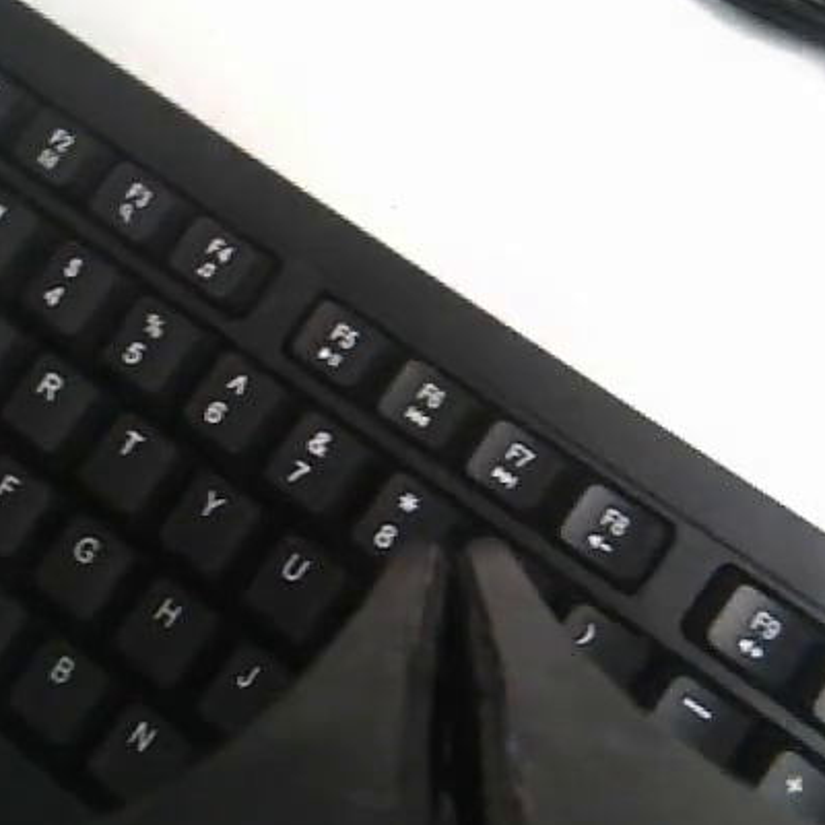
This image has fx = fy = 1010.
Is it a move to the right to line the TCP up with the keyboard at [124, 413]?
no

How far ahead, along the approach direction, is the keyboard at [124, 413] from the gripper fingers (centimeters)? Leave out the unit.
7.0

